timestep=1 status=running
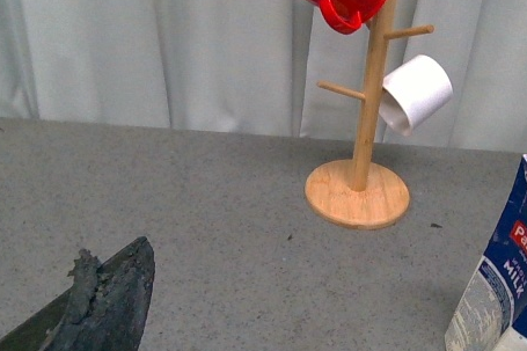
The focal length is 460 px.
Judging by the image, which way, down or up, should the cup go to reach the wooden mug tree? Down.
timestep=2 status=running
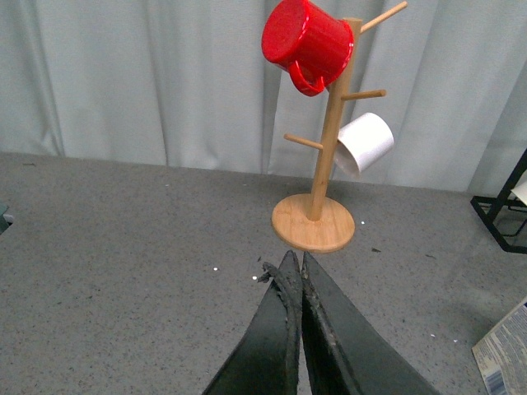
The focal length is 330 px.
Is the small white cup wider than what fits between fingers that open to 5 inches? Nope.
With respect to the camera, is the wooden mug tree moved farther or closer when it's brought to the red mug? Closer.
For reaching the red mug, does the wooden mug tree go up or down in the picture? Up.
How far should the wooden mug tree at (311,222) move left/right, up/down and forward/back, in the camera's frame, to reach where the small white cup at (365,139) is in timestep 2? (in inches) Right: 2.4 inches / up: 4.5 inches / back: 3.0 inches.
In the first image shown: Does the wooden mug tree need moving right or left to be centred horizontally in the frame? Left.
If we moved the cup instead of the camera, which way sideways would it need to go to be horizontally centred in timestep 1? Left.
